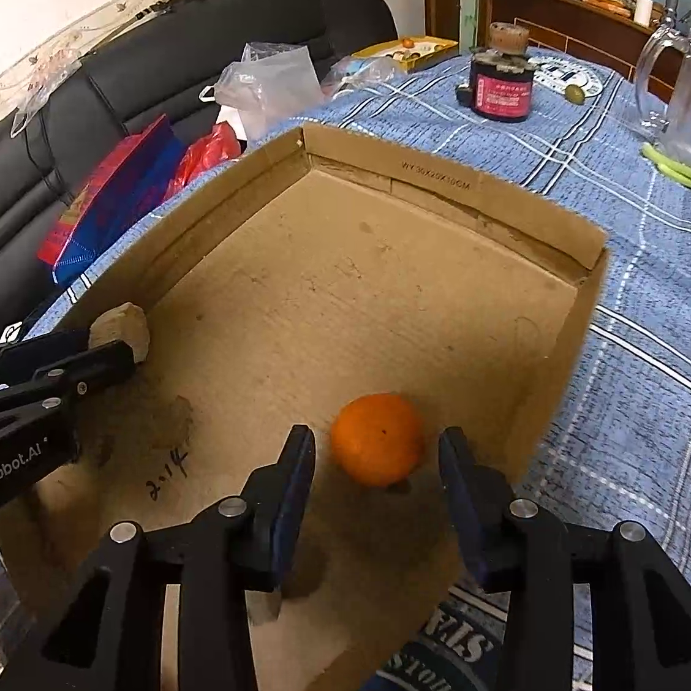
### If pixel size alone were used to judge real size, would that method overestimate or underestimate the orange at (x=378, y=437) relative to the dark jar? Format: JSON
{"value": "overestimate"}

### If I drag the dark jar straight toward the orange at (x=378, y=437), which way does it move in the image, right or left? Format: JSON
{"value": "left"}

### If the dark jar gets picked up only if it is not farther from the camera than the orange at (x=378, y=437), does the dark jar get picked up? Format: JSON
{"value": "no"}

### Which side of centre, left or right, is the only one the dark jar is absent from? Format: JSON
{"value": "left"}

